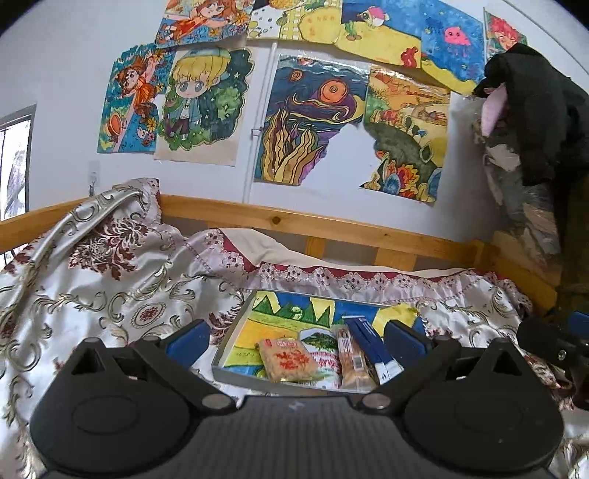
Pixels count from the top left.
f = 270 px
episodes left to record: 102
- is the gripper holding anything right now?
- Nothing, it looks empty
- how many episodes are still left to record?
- There are 102 episodes left to record.
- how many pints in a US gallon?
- 8 pints
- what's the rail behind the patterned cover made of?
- Looks like wood
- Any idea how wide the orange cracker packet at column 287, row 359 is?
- 78 millimeters
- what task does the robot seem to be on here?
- Sorting or packing packaged items
